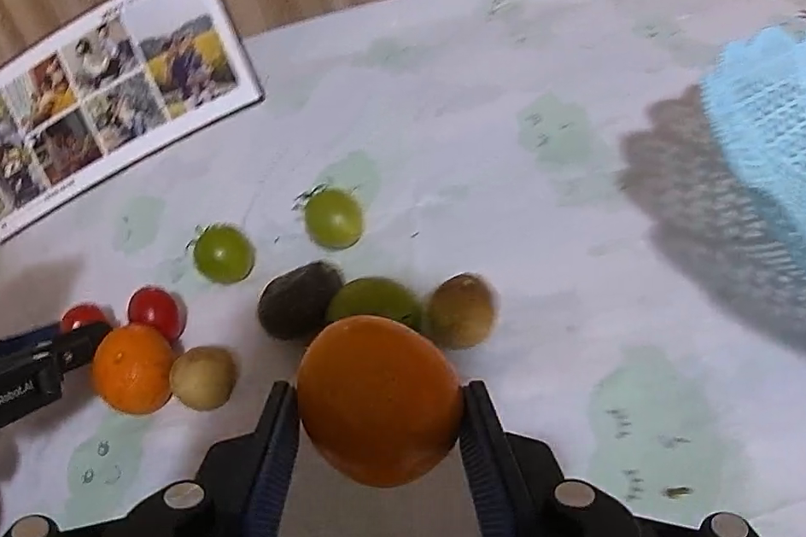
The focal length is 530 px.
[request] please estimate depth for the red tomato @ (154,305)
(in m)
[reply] Roughly 0.234 meters.
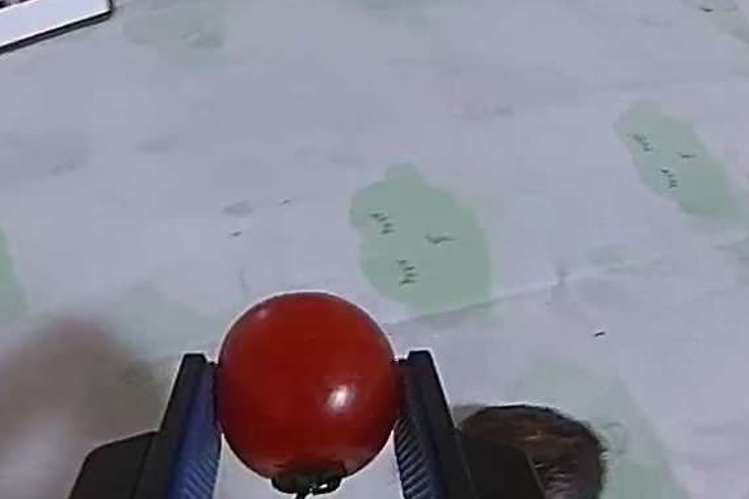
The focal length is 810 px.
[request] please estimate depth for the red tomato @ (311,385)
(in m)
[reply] Roughly 0.106 meters.
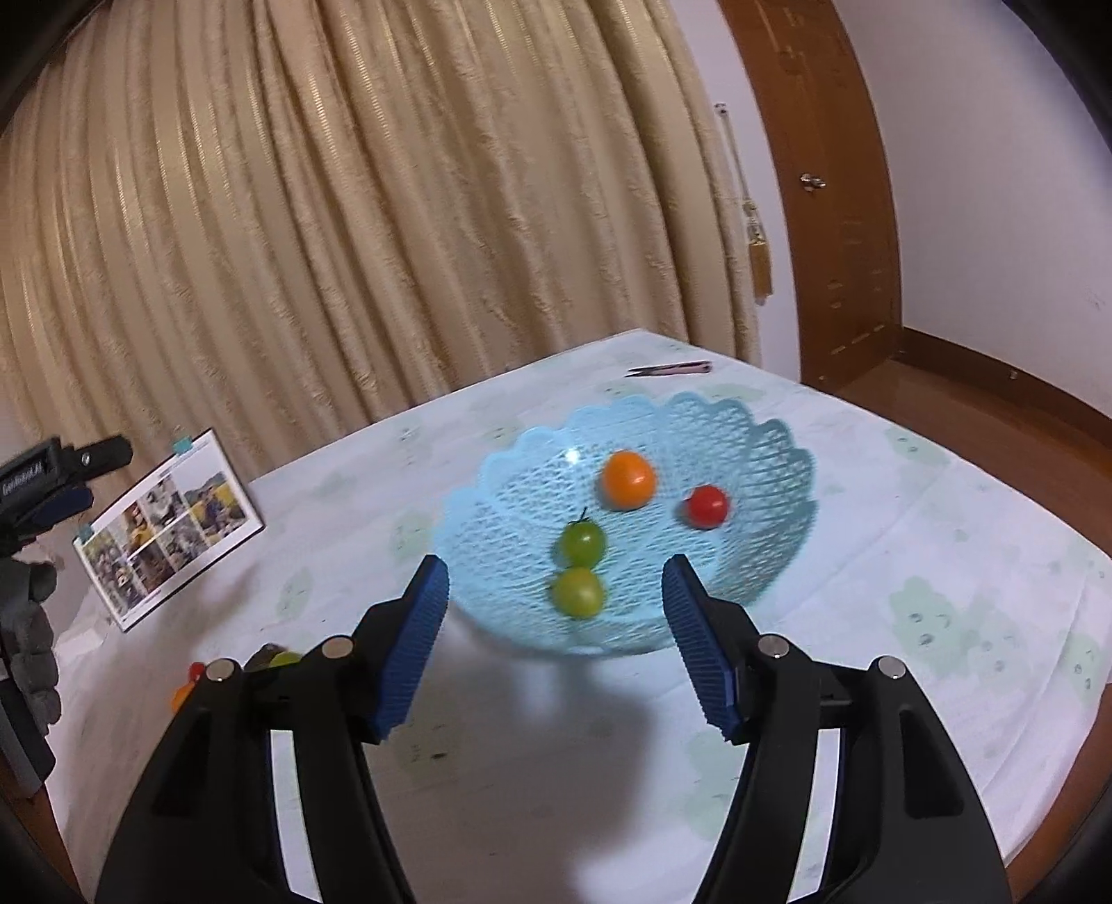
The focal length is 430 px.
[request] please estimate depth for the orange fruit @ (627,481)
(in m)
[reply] Roughly 0.276 meters.
